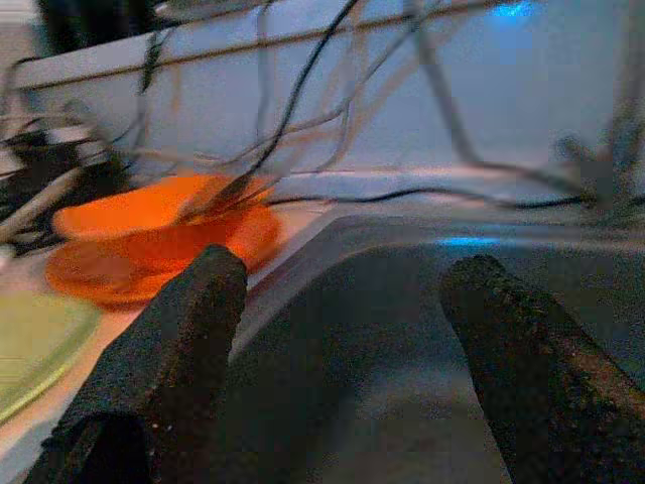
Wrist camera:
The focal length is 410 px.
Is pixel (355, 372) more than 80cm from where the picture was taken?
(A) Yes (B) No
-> B
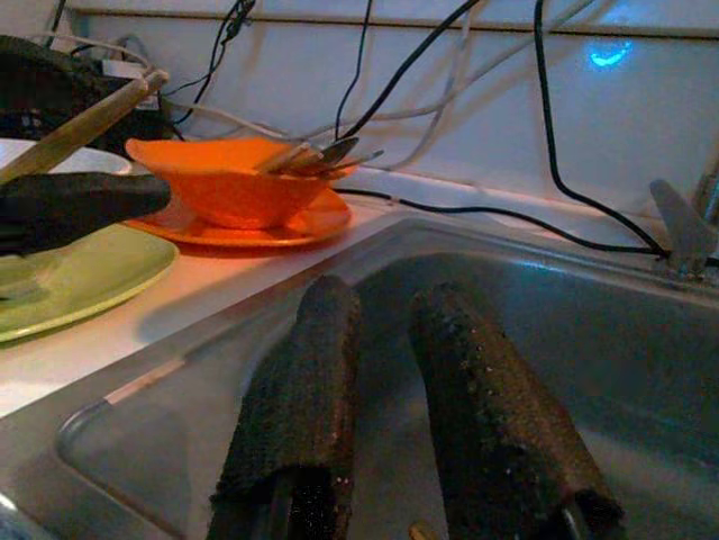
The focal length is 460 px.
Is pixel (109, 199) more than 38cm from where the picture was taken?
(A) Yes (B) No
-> B
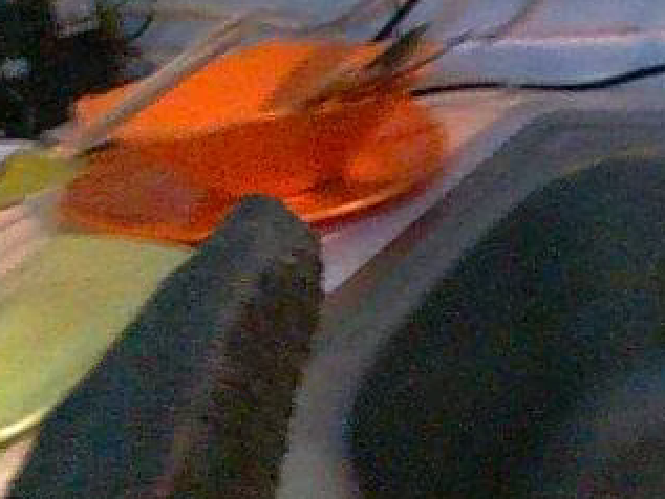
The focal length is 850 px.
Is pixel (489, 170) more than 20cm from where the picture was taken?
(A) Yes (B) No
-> A
